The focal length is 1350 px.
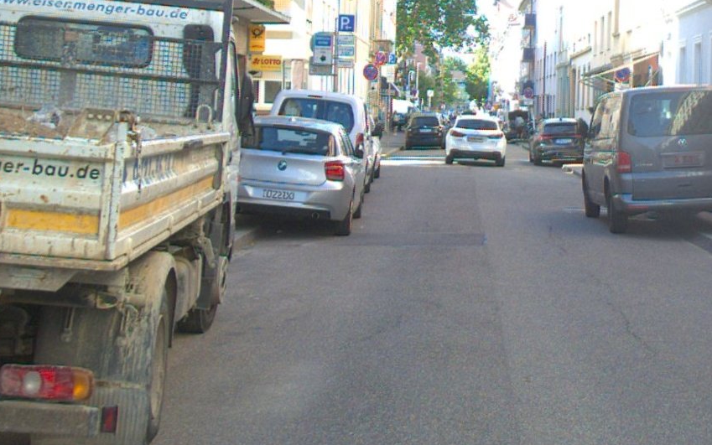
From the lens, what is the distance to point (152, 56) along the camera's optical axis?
29.2ft

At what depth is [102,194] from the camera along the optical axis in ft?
16.2

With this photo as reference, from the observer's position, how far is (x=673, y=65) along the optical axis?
39.1 m

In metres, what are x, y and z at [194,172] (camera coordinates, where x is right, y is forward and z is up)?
(-0.79, 6.79, 0.24)

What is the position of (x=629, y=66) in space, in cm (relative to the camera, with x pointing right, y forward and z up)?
(979, 4773, 532)

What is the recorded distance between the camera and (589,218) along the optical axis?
21.0 m

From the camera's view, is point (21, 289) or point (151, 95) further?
point (151, 95)

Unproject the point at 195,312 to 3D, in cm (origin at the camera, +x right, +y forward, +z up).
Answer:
(-97, 857, -52)

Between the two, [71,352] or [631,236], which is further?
[631,236]

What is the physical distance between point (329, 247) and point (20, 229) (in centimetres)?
1157

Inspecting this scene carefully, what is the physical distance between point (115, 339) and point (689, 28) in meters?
31.7

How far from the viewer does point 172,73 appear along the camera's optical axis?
9261mm

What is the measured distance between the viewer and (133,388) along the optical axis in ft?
20.1

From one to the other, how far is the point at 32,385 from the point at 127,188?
898 millimetres

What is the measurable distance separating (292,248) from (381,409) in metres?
9.28

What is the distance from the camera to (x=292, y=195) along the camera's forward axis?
56.2 feet

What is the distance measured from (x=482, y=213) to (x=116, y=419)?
1609cm

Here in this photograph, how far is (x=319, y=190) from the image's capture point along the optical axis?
56.2 feet

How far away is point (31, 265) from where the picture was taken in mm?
4944

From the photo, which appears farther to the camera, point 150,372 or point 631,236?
point 631,236

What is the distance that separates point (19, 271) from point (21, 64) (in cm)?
461

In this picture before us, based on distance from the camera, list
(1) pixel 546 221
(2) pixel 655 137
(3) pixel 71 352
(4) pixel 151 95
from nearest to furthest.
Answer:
1. (3) pixel 71 352
2. (4) pixel 151 95
3. (2) pixel 655 137
4. (1) pixel 546 221

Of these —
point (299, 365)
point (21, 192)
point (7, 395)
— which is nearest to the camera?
point (21, 192)
